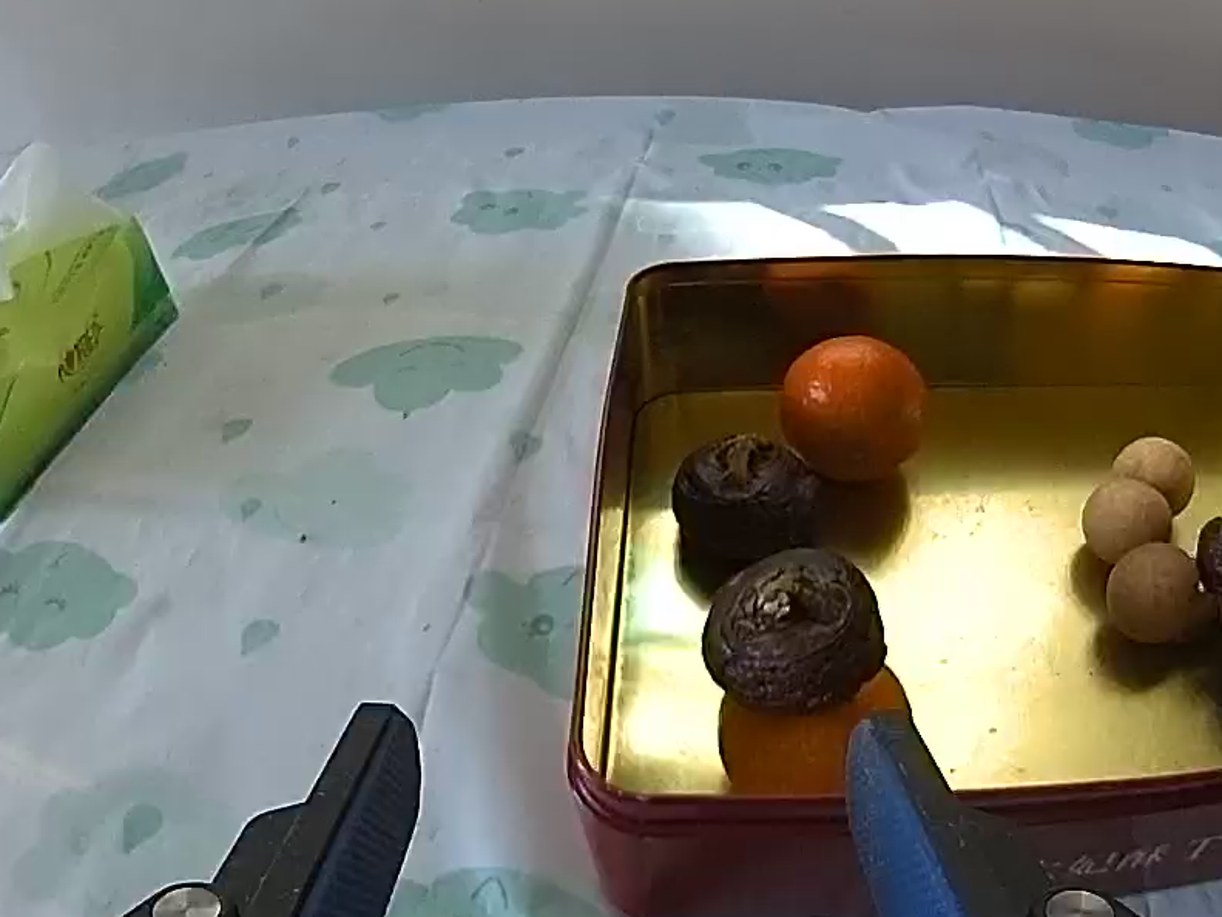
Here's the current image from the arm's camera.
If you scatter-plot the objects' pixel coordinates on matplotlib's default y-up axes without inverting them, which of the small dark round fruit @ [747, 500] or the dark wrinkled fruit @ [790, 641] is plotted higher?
The dark wrinkled fruit.

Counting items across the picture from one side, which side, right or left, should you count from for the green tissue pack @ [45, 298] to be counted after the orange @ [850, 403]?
Right.

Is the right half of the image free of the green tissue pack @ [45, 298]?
Yes.

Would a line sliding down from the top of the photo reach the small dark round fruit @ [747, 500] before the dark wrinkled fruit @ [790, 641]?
Yes.

